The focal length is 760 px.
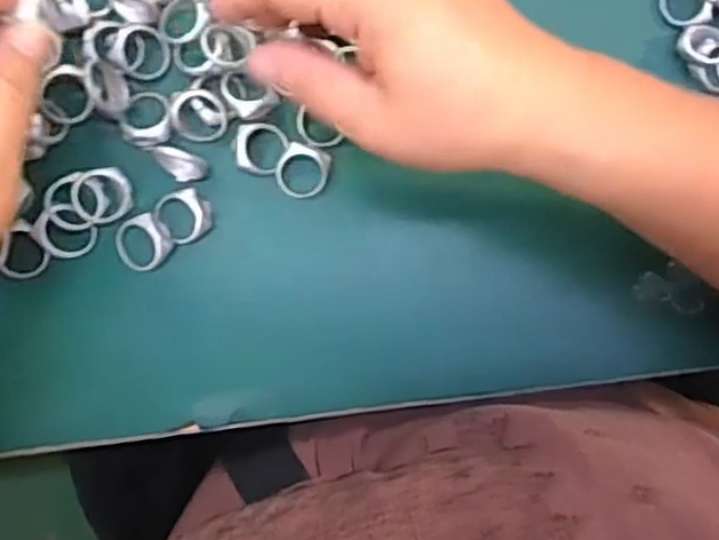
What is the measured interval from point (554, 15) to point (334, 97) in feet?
0.496

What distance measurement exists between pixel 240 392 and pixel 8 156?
0.134m

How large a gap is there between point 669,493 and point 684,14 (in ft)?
0.756

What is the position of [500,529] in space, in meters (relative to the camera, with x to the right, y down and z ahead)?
(0.045, 0.082, 0.236)

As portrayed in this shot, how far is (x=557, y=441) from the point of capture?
25.8 cm

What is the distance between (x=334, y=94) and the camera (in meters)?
0.259

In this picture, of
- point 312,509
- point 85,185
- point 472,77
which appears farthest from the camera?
point 85,185

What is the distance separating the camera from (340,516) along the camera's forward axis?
0.256 m

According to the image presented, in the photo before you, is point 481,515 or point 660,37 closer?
point 481,515

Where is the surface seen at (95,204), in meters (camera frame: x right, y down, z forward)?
(-0.110, -0.027, 0.333)

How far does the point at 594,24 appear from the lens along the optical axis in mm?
352

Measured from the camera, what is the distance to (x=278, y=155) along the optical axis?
1.126 ft

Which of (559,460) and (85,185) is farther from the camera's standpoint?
(85,185)

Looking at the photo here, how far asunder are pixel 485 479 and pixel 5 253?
22.0 centimetres

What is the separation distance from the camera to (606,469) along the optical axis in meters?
0.238

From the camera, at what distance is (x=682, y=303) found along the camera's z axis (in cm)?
34.9

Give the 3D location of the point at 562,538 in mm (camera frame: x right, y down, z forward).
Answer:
(62, 82, 226)

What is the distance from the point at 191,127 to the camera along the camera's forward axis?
0.338m

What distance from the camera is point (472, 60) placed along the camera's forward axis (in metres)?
0.234

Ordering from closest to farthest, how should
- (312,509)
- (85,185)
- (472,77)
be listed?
(472,77), (312,509), (85,185)

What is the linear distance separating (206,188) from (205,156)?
0.014 meters

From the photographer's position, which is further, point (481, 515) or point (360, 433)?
point (360, 433)

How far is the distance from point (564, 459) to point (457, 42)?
139mm
